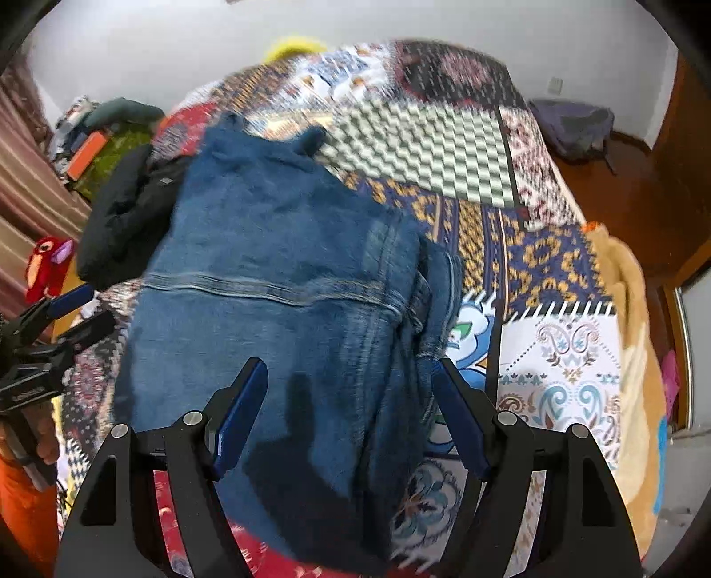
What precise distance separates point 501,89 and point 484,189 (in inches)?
10.58

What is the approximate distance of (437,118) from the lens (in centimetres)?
30.9

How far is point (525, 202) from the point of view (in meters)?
0.235

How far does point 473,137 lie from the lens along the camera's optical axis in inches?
11.37

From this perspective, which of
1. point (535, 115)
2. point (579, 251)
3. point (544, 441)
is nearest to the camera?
point (544, 441)

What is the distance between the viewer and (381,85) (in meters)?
0.338

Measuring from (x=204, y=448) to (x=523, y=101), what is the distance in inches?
21.93

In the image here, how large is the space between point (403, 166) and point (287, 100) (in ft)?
0.827

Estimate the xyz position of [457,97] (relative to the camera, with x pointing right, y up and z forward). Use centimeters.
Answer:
(17.1, 30.9, 32.2)

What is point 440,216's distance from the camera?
236 mm

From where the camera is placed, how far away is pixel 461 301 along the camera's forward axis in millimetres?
192

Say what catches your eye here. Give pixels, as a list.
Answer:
- tan blanket [631, 347]
- dark bag [573, 125]
- red toy [45, 267]

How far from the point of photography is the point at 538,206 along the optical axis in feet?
0.742

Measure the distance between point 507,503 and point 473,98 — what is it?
0.478 m

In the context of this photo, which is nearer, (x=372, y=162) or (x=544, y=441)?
(x=544, y=441)

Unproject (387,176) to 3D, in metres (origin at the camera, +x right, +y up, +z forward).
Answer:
(0.042, 0.124, 0.268)

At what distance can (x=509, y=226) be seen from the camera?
8.84 inches

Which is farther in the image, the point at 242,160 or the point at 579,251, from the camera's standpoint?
the point at 242,160
